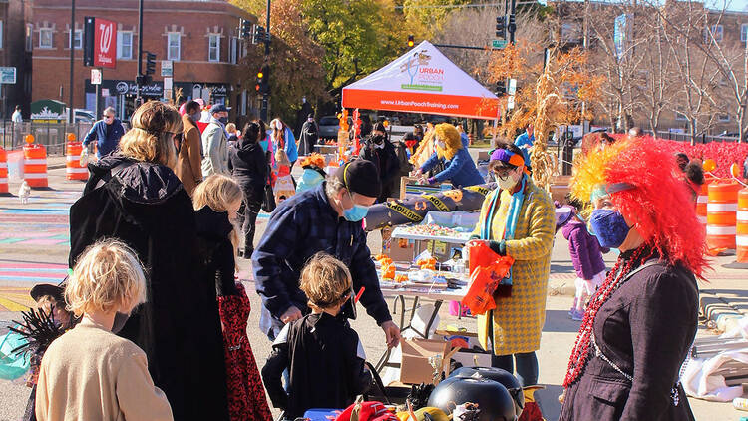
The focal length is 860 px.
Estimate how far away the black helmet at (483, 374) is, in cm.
457.0
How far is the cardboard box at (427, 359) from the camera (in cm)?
557.8
